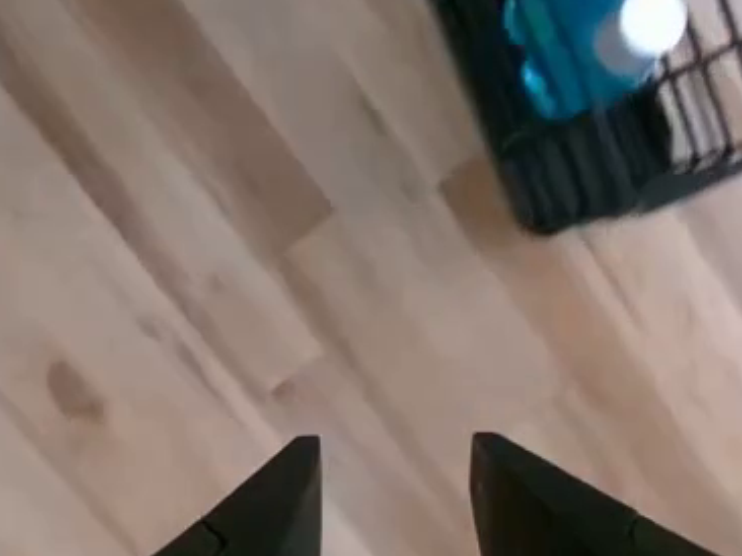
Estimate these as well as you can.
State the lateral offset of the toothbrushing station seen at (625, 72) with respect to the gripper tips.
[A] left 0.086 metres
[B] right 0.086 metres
[B] right 0.086 metres

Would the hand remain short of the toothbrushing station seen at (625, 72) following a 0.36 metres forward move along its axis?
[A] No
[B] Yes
[A] No

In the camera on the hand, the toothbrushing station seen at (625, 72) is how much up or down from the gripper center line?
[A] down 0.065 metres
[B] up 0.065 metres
[B] up 0.065 metres

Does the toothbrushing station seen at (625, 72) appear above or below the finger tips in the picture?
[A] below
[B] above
[B] above

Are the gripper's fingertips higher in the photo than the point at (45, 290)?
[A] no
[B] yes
[A] no

